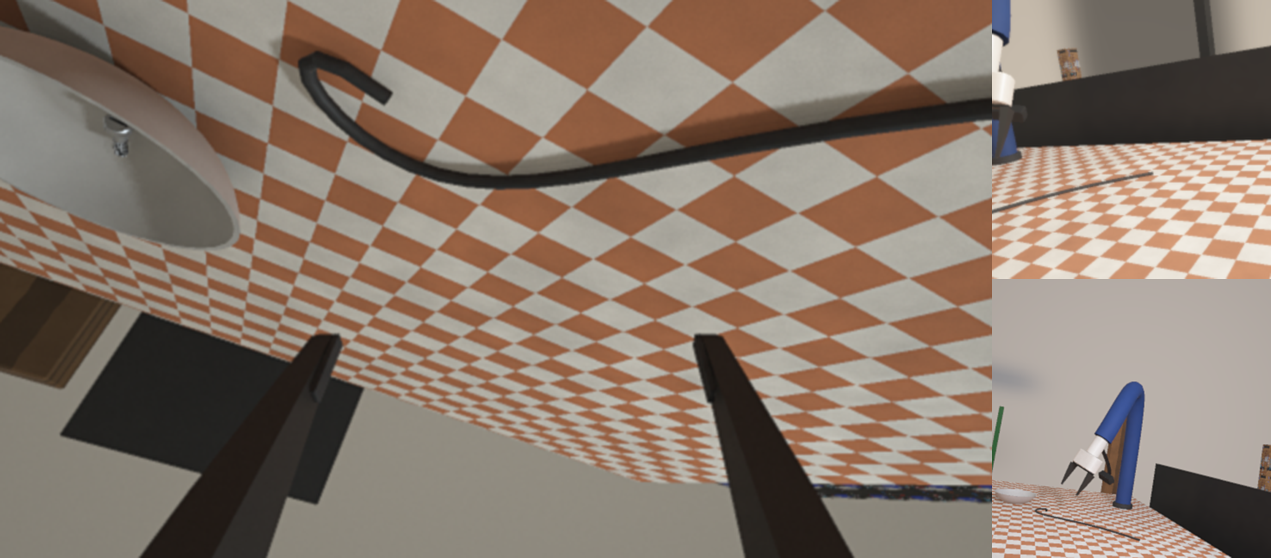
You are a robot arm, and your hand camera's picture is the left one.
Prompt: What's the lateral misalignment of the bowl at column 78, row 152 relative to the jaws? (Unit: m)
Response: Left by 0.244m.

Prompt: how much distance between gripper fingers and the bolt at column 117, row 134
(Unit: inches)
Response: Roughly 9.4in.

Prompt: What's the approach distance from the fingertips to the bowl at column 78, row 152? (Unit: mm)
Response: Roughly 163mm.

